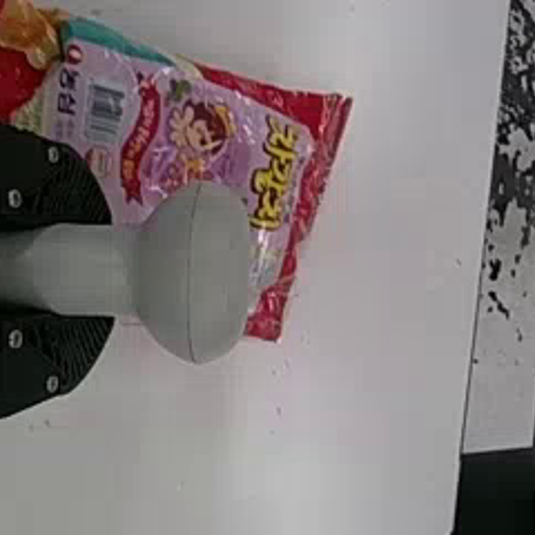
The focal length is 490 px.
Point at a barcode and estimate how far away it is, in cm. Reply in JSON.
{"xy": [108, 110], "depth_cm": 23.2}
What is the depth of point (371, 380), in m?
0.414
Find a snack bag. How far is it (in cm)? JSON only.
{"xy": [168, 123], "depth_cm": 25.4}
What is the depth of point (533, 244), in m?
1.754
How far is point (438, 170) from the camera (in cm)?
44.8
